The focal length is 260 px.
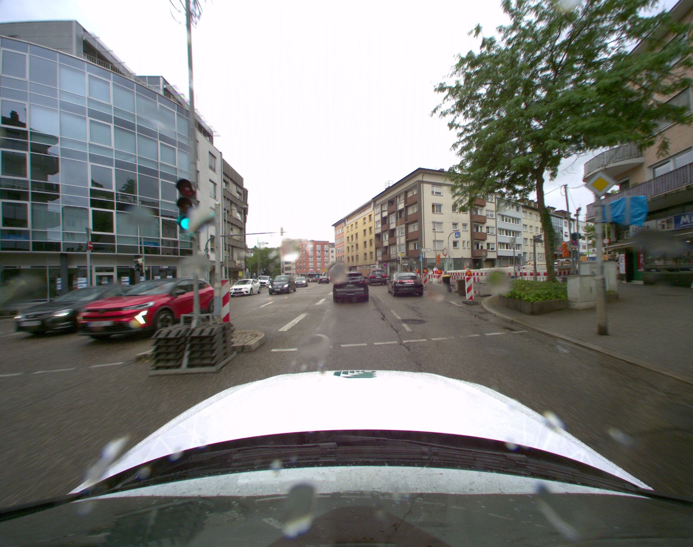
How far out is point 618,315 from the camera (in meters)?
7.08

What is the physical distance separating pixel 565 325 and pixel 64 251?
26.0 metres

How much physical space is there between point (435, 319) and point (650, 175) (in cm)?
555

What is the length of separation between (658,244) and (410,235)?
2927 centimetres

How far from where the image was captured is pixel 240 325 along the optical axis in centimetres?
629

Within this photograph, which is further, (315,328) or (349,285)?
(349,285)

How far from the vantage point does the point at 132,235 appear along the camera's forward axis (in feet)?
62.8

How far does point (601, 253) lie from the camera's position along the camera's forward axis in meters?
41.0

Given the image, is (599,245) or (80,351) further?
(599,245)

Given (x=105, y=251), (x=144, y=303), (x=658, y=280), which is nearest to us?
(x=144, y=303)

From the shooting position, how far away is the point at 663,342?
15.9 feet

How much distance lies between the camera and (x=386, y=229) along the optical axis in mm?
50228

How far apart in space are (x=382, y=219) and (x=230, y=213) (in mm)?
48104

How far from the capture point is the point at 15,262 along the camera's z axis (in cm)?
1625

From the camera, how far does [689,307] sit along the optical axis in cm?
746

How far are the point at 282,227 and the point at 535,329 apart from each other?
71.3 ft

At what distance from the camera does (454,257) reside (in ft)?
139

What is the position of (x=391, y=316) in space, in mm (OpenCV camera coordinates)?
(1341, 1489, 8782)

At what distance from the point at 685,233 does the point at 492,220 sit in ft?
125

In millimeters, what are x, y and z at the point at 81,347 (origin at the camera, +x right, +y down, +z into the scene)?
(-6402, 1767, 6151)

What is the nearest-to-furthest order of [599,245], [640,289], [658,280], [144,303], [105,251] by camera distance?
[144,303] → [640,289] → [658,280] → [105,251] → [599,245]

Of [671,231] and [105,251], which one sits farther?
[105,251]

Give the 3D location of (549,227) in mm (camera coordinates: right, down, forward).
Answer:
(8187, -1822, 10710)
